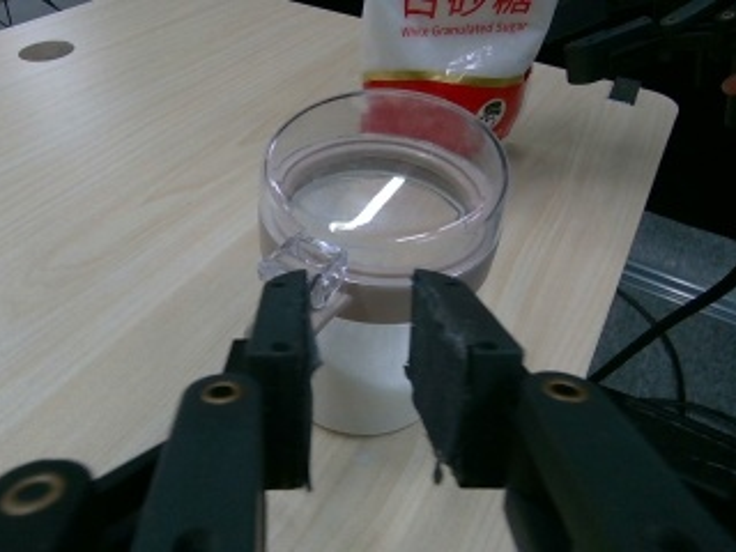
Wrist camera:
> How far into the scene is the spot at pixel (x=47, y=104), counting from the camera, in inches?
14.4 inches.
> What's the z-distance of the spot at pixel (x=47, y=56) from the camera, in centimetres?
43.0 centimetres.
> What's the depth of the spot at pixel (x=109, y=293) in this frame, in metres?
0.241 metres.
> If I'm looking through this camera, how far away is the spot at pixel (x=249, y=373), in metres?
0.078 metres.
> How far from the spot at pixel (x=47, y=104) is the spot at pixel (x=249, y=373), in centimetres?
40.1 centimetres.
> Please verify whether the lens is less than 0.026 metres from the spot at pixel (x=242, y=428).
No.
